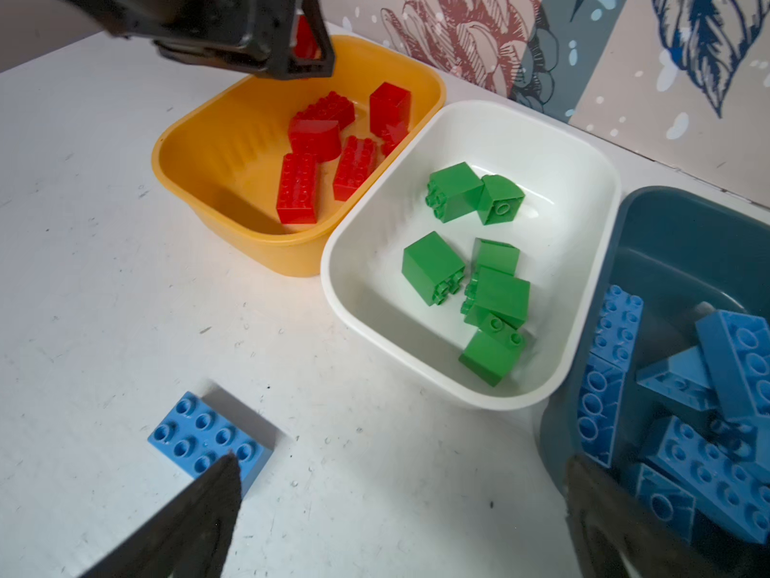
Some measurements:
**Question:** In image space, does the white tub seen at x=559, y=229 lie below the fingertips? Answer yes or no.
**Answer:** No

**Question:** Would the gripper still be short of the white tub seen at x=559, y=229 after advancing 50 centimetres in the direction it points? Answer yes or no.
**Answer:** No

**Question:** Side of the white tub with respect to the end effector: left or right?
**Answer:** Right

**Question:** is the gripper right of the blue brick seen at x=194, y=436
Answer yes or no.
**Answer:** Yes

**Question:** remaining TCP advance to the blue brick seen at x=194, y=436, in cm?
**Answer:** About 8 centimetres

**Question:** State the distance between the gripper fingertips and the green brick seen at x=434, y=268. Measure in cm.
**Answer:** About 16 centimetres

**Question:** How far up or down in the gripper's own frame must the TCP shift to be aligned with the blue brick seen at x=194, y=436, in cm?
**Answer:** Down 8 centimetres

